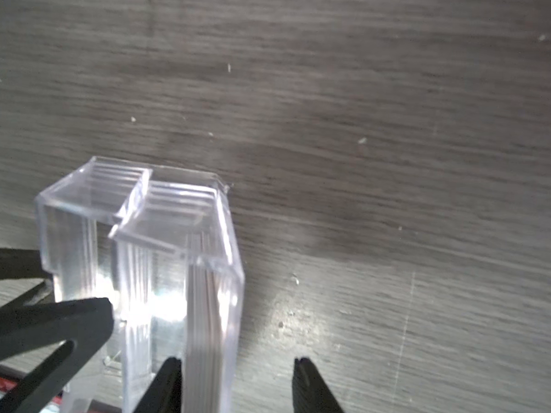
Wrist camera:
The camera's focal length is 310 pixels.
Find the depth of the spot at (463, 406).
0.135 meters.
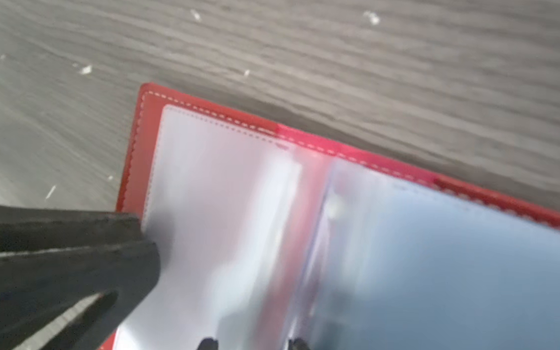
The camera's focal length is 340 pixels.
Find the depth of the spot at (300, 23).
0.098 meters.
